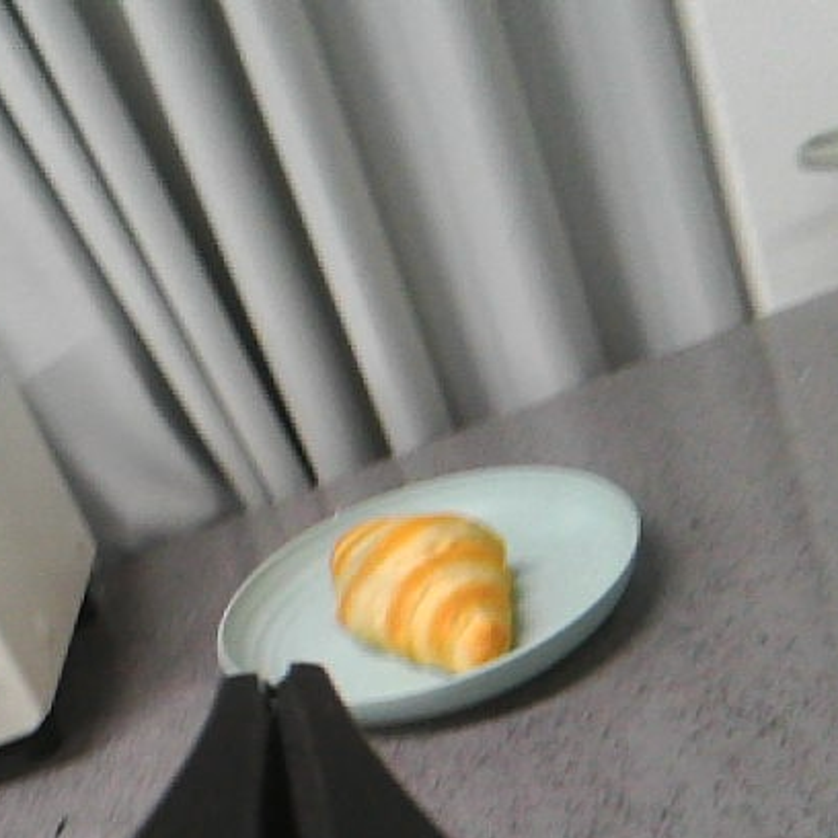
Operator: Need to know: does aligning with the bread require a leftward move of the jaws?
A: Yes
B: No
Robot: B
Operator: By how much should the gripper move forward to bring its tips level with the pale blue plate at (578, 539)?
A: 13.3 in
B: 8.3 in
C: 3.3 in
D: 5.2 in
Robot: A
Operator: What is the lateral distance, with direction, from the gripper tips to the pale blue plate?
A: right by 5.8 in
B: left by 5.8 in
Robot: A
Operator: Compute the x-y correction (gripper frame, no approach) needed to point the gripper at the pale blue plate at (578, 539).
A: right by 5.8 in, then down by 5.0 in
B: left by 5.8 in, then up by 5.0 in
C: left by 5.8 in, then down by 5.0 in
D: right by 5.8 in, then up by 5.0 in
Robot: A
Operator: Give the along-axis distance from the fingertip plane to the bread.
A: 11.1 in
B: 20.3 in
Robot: A
